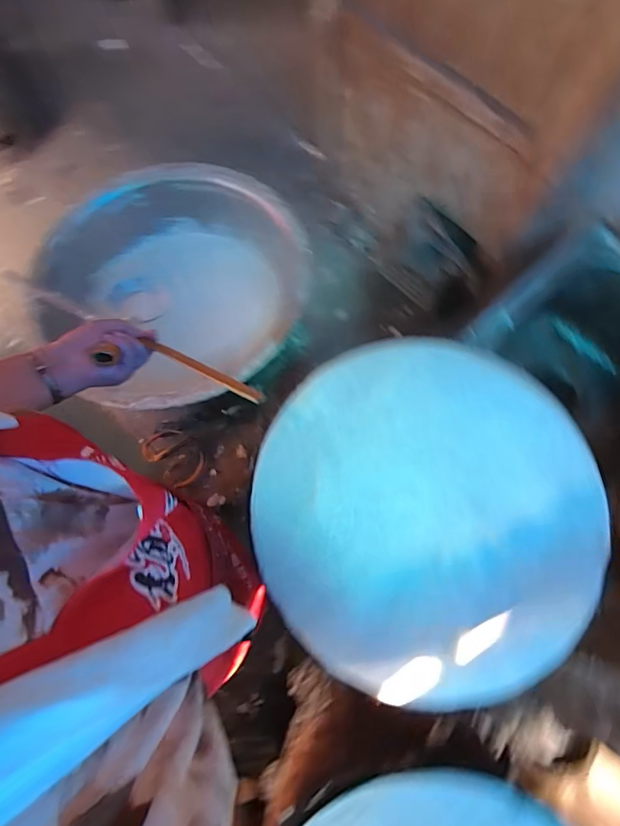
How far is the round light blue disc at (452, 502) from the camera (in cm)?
48.3
